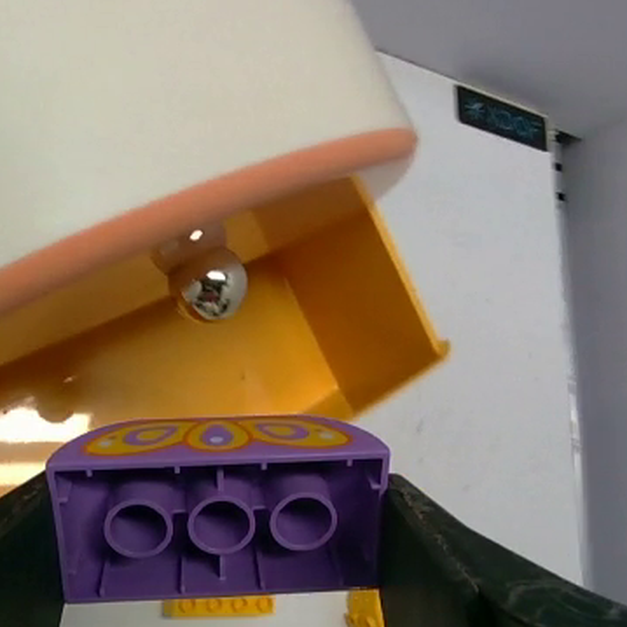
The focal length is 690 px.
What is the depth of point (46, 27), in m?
0.142
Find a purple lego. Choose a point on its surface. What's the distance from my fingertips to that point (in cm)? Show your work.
Where the fingertips would meet: at (224, 487), depth ≈ 14.9 cm
Purple lego: at (189, 507), depth ≈ 12.7 cm
Forward = object depth - fingertip depth = 12.7 - 14.9 = -2.2 cm
Right of the fingertips ≈ -0.6 cm
Down from the fingertips ≈ 0.1 cm
Distance = √(forward² + right² + down²) = √((-2.2)² + (-0.6)² + 0.1²) = 2.3 cm
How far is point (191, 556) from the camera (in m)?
0.132
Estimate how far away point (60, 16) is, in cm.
14.3
